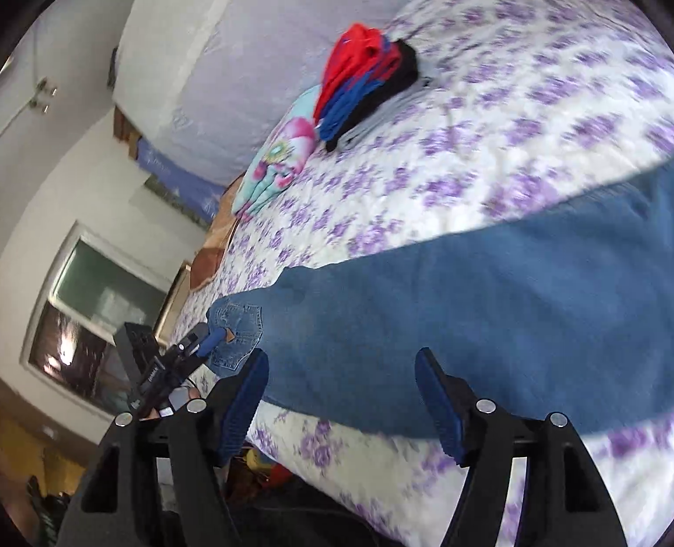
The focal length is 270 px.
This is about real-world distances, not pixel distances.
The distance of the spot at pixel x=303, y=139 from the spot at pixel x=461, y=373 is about 70.2 cm.
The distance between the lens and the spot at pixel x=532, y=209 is 14.6 cm.
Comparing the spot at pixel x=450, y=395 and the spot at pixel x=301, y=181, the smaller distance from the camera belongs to the spot at pixel x=450, y=395.
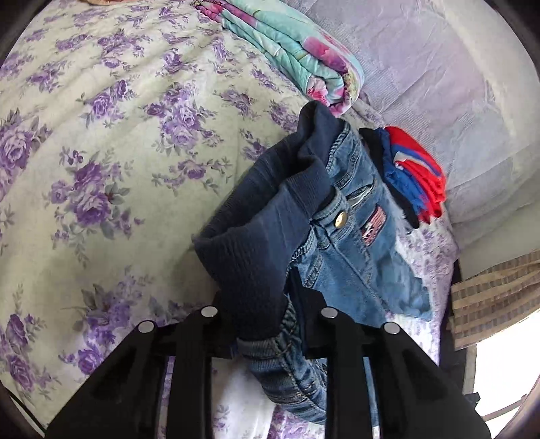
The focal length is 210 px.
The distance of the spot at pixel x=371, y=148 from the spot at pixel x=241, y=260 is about 48.5 cm.
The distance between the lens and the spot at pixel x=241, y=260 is 8.8 cm.
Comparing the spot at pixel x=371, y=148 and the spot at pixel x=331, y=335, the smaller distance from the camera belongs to the spot at pixel x=331, y=335.
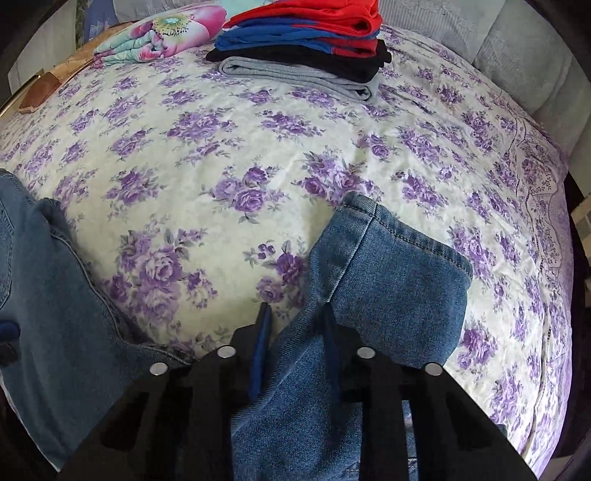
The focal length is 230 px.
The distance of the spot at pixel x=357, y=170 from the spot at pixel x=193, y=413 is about 21.0 cm.
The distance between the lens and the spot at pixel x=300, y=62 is 24.6 cm.
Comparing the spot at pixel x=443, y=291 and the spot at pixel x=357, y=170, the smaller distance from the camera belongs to the spot at pixel x=443, y=291.
